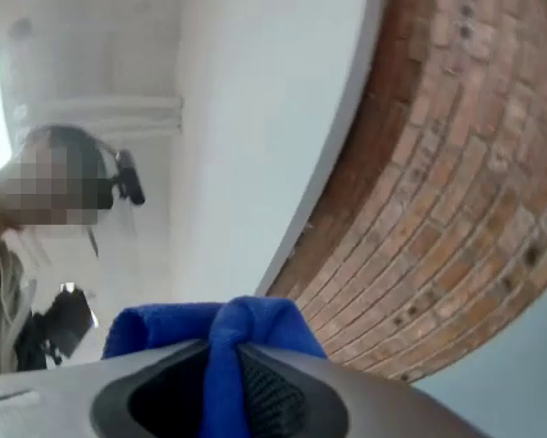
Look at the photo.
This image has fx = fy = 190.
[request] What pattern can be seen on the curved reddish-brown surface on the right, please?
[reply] A brick pattern
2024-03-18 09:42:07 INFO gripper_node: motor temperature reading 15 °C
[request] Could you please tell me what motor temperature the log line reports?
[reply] The log line reports a motor temperature of 15 °C.
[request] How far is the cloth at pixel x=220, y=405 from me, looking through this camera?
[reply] 68 millimetres
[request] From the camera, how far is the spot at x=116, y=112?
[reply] 1036 millimetres
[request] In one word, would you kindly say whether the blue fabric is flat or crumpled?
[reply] Crumpled
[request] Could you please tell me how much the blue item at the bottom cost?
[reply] Can't tell from the photo
